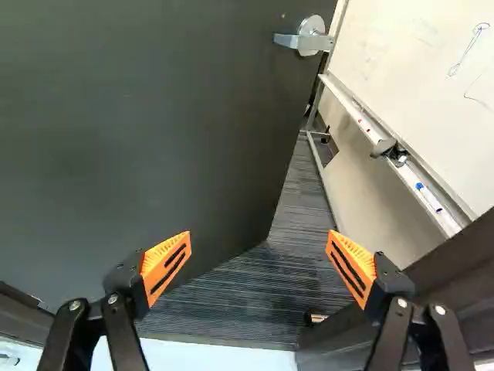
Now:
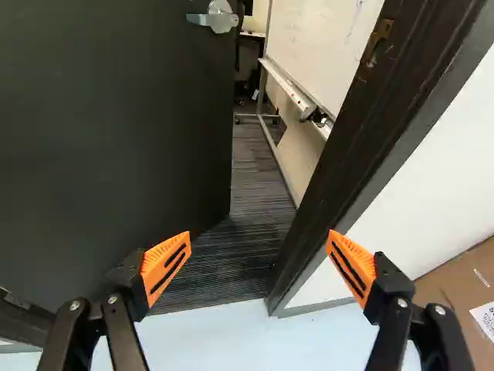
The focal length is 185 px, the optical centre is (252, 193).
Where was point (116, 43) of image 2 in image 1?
[194, 63]
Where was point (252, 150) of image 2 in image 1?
[295, 169]
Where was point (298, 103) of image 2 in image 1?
[367, 131]
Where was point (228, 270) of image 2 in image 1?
[256, 306]
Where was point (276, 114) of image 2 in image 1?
[326, 132]
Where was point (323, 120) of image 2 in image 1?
[402, 158]
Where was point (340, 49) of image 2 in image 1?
[440, 80]
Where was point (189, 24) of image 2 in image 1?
[275, 45]
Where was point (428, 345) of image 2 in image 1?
on the gripper
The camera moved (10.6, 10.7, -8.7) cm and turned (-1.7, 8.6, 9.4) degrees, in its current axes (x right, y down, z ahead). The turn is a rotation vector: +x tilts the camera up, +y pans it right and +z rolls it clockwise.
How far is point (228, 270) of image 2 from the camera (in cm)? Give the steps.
In image 1: (256, 306)
Lens distortion: small
Corrected for the turn = (256, 306) rotated by (1.7, -8.6, -9.4) degrees = (246, 299)
Shift in y = 299 - 270 = 29 px
Pixels from centre = 299 - 193 = 106 px
Depth = (focal length * move down - pixels from centre * move ahead) / shift = (185 * 10.7 - 106 * (-8.7)) / 29 = (1979.5 - (-922.2)) / 29 = 2901.7 / 29 = 100.1 cm
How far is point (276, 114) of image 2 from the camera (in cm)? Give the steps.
In image 1: (326, 132)
Lens distortion: small
Corrected for the turn = (326, 132) rotated by (1.7, -8.6, -9.4) degrees = (285, 120)
Shift in x = 285 - 276 = 9 px, too small to triangulate
Estimated depth ~ 225.6 cm
